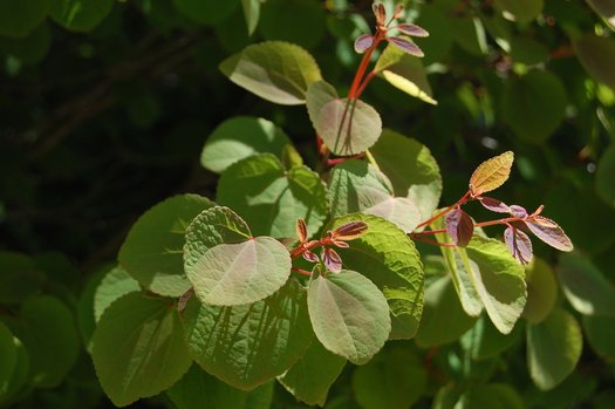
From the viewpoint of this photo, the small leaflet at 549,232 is 0.62m away.
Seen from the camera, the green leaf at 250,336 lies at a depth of 0.62m.
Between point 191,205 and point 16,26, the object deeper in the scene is point 16,26.
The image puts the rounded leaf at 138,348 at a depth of 0.66m.
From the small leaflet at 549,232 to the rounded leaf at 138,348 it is 0.20m.
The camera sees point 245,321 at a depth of 0.62m.
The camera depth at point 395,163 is 0.72m.
